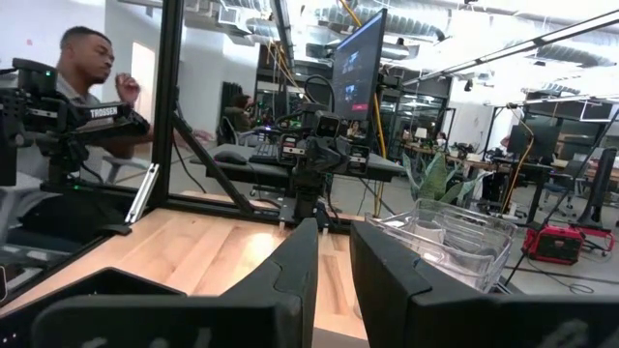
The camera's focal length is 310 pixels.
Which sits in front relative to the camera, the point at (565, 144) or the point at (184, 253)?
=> the point at (184, 253)
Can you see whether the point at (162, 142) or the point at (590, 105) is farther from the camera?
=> the point at (590, 105)
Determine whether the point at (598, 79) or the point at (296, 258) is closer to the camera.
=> the point at (296, 258)
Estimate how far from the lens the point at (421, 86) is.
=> 18.7 ft
